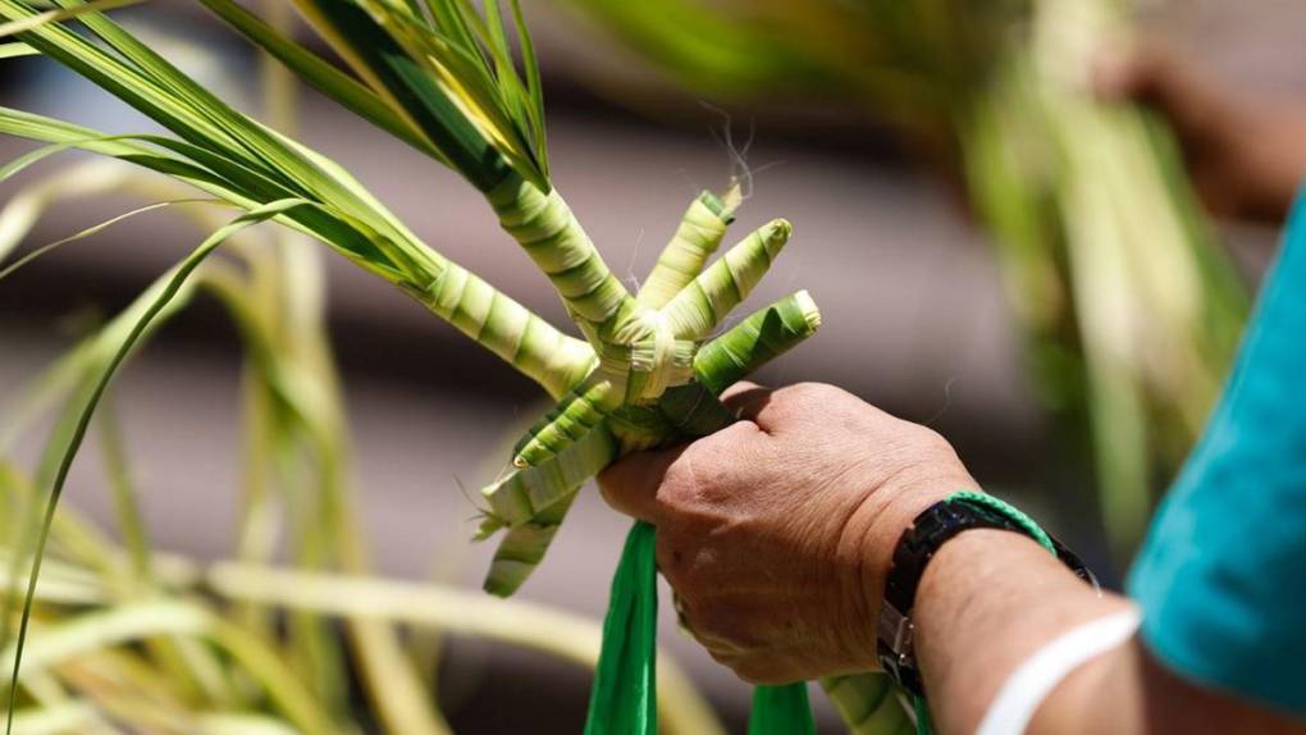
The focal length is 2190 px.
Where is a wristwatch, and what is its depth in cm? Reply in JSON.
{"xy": [926, 549], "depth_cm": 72.4}
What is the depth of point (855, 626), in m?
0.77
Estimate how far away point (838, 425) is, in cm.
78.2
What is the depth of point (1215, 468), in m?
0.58
